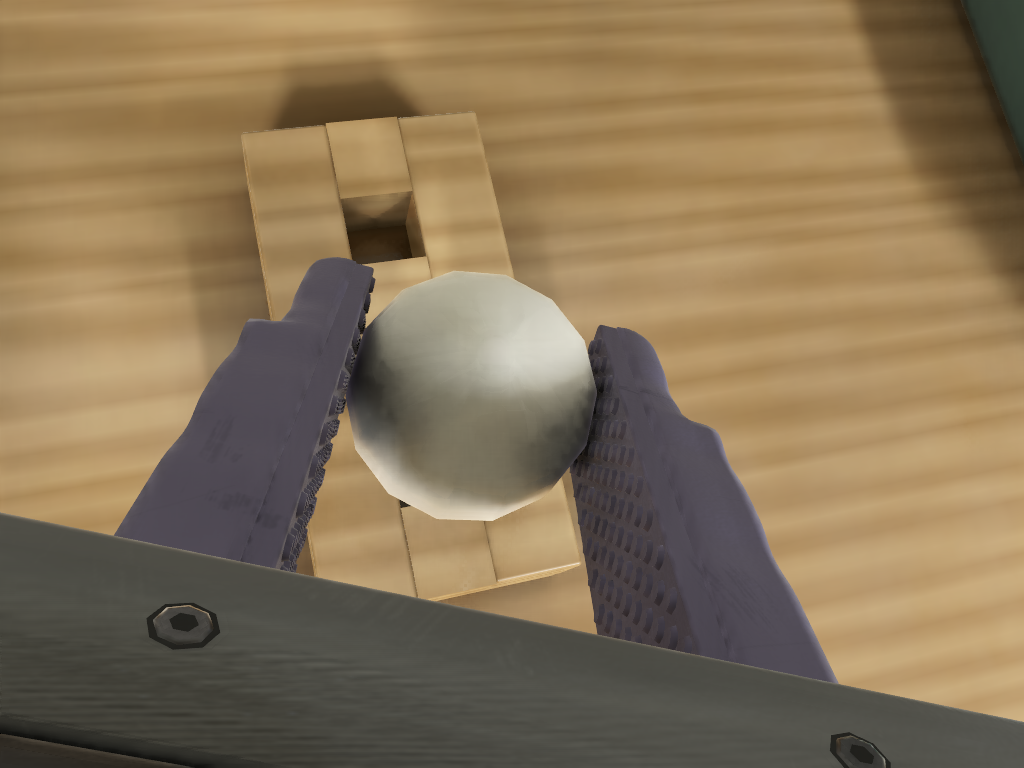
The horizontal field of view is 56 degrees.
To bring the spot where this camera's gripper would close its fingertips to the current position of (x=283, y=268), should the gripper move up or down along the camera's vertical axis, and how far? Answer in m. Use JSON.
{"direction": "up", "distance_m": 0.021}

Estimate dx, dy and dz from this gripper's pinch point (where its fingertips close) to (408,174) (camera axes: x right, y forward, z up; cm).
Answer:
(-1.9, 5.9, 4.7)

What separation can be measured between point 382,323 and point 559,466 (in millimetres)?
37

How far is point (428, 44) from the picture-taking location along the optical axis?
286 millimetres

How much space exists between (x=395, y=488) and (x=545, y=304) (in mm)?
39

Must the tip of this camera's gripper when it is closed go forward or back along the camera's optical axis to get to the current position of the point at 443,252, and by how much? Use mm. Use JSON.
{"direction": "forward", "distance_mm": 55}

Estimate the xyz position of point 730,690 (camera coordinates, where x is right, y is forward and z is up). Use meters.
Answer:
(0.017, 0.076, -0.024)

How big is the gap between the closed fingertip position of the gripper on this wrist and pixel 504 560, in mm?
59

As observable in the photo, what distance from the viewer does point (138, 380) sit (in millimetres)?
243

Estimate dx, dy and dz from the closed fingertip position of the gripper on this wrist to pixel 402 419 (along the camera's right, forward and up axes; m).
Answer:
(-0.010, -0.035, -0.012)

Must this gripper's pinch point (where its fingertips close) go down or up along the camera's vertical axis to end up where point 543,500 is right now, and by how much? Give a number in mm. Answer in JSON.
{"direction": "down", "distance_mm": 33}

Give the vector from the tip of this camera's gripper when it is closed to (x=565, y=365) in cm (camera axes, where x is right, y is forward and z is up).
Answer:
(1.6, -2.9, -0.3)

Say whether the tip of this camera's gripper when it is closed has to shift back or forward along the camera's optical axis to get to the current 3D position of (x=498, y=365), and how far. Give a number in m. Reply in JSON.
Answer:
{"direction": "back", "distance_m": 0.040}

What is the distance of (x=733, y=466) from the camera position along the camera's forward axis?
26.8 centimetres

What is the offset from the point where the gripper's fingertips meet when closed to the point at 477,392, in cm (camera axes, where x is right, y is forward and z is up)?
(0.2, -3.9, -0.7)

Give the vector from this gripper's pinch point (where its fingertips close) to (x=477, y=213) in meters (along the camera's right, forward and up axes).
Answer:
(-0.001, 0.060, 0.037)

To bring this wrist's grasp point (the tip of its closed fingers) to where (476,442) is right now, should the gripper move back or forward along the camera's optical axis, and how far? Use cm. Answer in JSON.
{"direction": "back", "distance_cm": 3.6}

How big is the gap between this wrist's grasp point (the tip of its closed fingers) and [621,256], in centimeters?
10.6

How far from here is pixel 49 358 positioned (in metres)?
0.24
